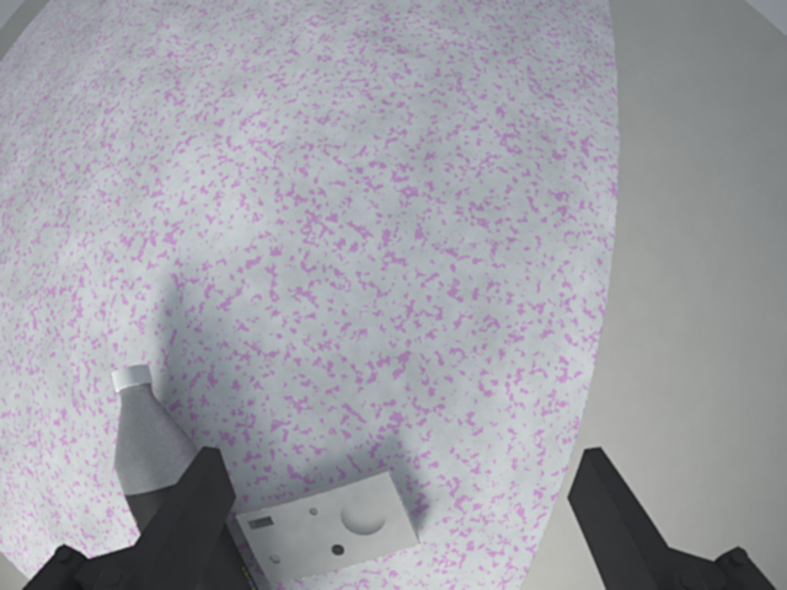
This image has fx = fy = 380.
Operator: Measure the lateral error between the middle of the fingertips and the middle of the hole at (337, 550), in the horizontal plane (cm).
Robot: 11
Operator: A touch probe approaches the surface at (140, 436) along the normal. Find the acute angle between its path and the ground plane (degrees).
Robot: 55
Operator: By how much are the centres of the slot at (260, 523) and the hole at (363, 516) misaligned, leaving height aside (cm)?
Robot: 7
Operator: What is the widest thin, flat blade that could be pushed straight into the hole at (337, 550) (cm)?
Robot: 1
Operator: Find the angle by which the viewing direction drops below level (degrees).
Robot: 79
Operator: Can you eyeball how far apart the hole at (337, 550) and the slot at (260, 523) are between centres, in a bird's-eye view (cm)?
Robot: 6
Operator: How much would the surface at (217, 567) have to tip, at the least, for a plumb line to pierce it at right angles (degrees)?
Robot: 55
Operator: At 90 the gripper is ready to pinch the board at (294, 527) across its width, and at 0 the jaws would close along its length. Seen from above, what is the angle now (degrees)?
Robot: 21
